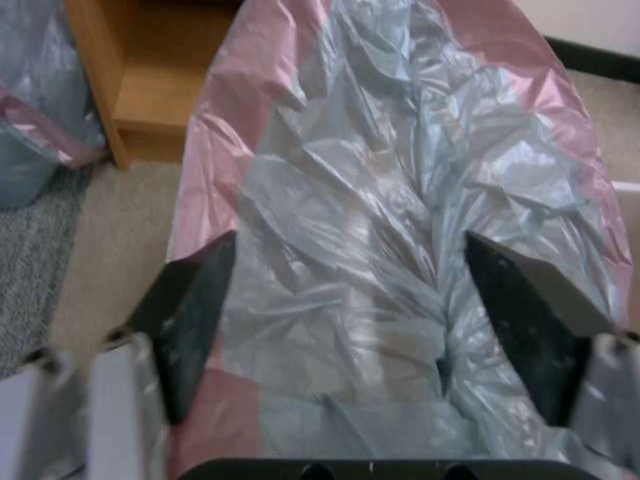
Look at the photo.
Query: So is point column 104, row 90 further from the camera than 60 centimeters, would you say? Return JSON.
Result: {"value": false}
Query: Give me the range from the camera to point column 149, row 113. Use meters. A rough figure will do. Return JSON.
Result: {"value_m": 0.40}
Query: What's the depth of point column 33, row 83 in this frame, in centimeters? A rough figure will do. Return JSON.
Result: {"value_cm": 32}
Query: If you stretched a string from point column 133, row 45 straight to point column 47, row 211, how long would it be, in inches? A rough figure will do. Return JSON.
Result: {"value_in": 8}
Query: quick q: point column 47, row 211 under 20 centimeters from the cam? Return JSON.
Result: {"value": false}
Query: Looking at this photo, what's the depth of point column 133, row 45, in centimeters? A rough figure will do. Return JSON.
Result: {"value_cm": 44}
